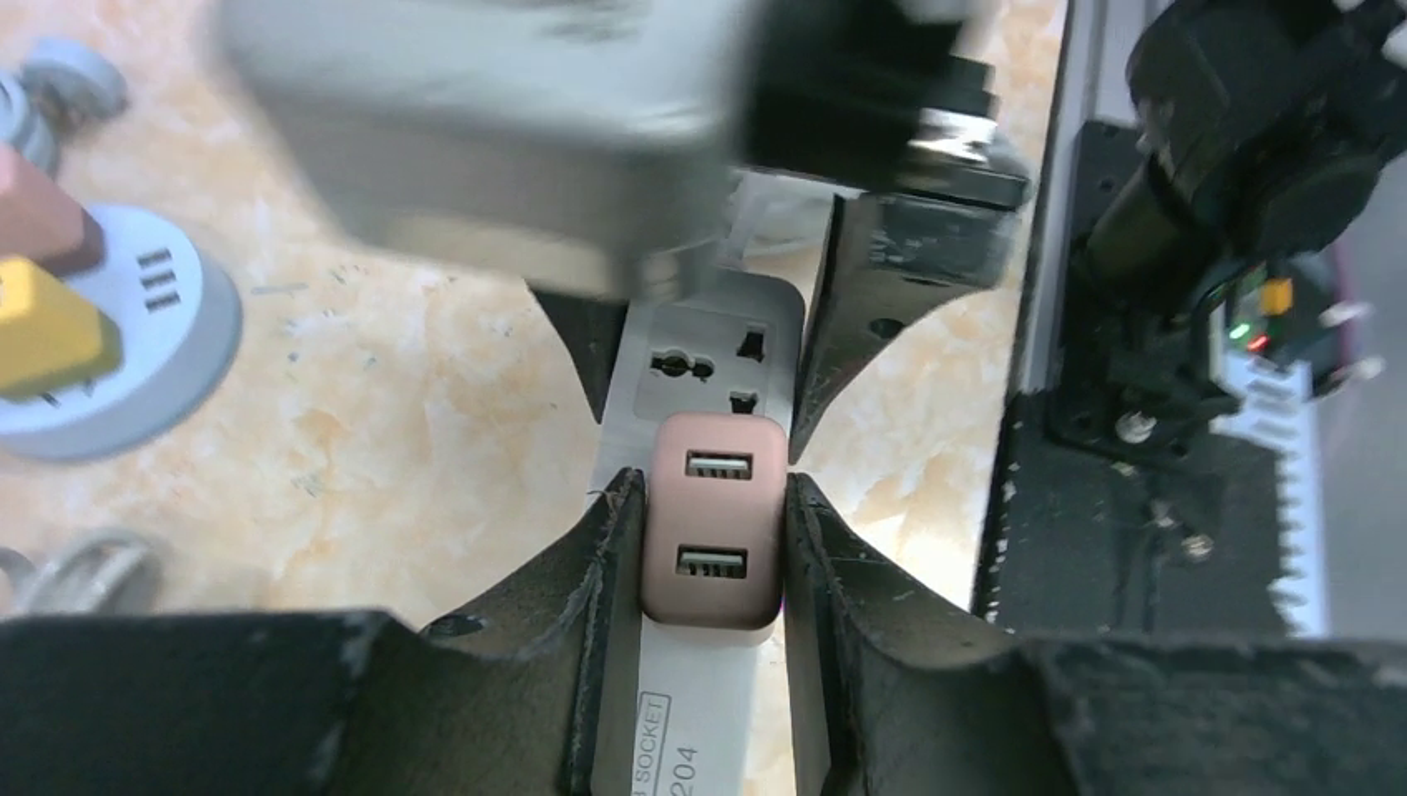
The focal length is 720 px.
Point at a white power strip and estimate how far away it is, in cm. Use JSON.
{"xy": [163, 294], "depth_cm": 29.2}
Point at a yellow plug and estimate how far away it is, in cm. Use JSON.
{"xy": [60, 340], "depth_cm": 25.3}
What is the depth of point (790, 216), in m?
0.344
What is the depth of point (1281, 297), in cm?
34.9
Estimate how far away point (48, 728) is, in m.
0.031
